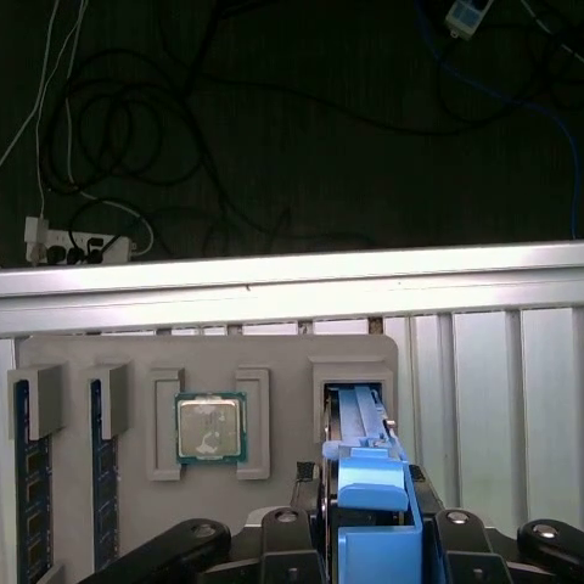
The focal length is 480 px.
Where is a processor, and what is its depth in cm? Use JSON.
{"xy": [211, 428], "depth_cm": 25.3}
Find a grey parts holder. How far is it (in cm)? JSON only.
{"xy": [347, 353], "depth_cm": 26.6}
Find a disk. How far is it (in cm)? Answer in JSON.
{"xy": [370, 487], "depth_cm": 12.1}
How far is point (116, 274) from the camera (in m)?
0.269
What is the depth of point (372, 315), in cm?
27.6
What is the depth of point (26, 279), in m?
0.267
